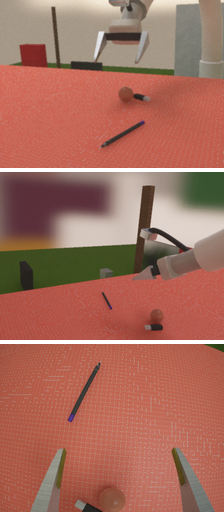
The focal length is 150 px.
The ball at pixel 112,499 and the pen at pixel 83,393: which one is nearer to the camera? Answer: The ball.
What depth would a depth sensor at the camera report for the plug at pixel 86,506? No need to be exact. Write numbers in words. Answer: Twenty centimetres.
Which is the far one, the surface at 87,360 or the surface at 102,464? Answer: The surface at 87,360.
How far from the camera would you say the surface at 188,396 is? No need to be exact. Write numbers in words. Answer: Twenty-six centimetres.
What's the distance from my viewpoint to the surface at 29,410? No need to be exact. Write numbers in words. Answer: Twenty-four centimetres.
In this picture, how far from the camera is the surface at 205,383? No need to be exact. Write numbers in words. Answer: Twenty-seven centimetres.
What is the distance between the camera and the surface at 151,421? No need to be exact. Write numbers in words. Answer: Twenty-four centimetres.
